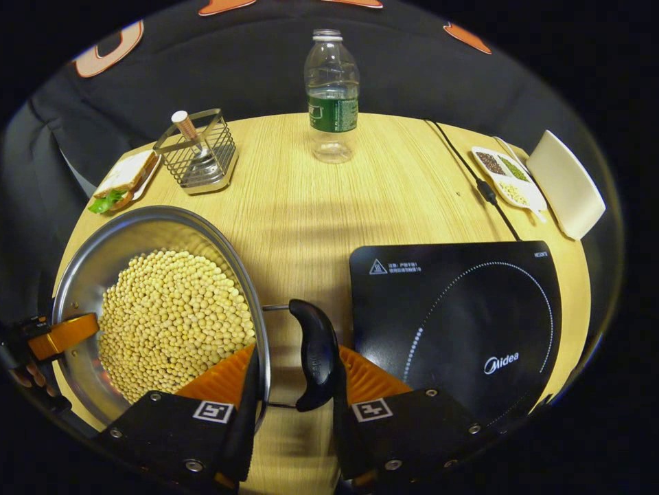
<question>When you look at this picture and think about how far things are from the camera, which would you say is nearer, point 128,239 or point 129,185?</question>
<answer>Point 128,239.</answer>
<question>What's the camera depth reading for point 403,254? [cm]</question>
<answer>17.5 centimetres.</answer>
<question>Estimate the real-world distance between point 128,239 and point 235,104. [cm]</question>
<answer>38.5 centimetres.</answer>
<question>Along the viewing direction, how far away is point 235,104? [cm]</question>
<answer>34.3 centimetres.</answer>
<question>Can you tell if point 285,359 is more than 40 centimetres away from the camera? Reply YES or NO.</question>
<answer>NO.</answer>
